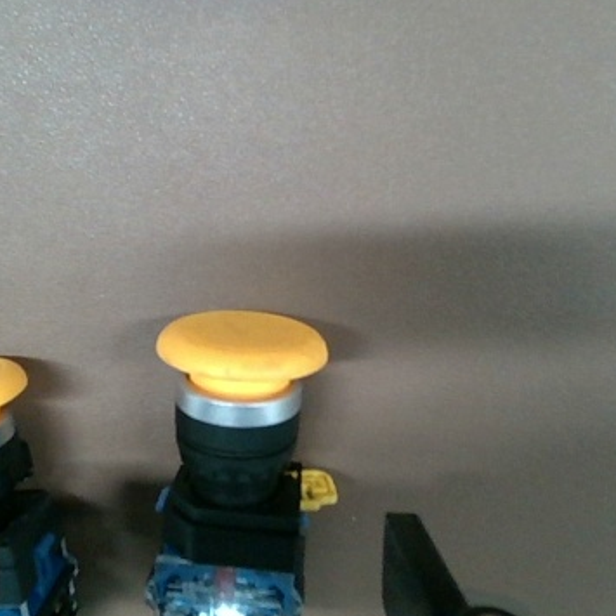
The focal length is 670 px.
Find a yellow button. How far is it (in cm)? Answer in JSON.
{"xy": [242, 354], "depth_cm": 14.9}
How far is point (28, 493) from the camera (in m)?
0.18
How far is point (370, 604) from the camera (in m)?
0.18
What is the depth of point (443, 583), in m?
0.12
